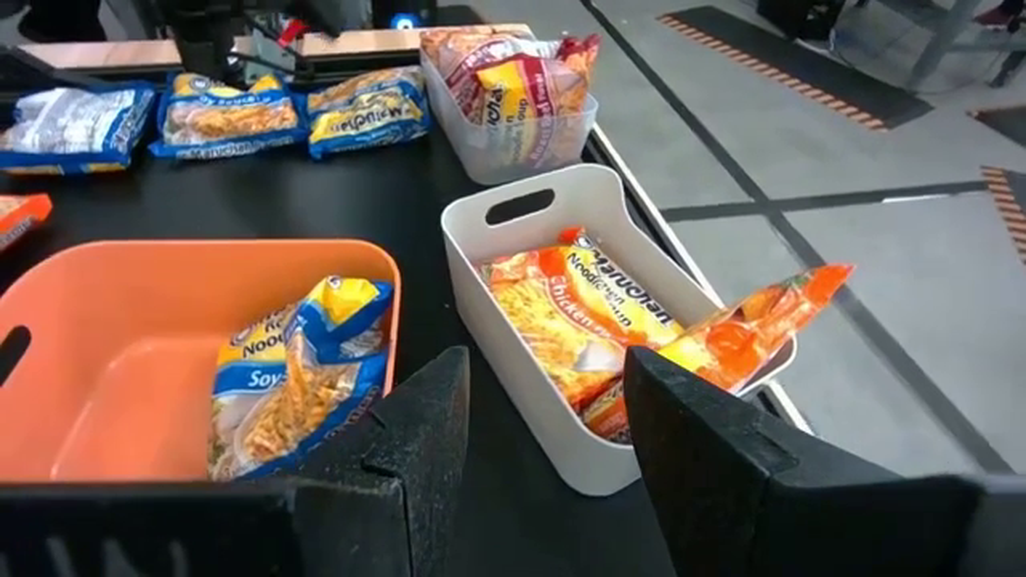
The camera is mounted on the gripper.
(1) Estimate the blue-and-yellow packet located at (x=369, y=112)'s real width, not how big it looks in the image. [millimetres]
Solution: 114 mm
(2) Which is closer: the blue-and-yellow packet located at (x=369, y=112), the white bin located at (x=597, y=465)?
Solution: the white bin
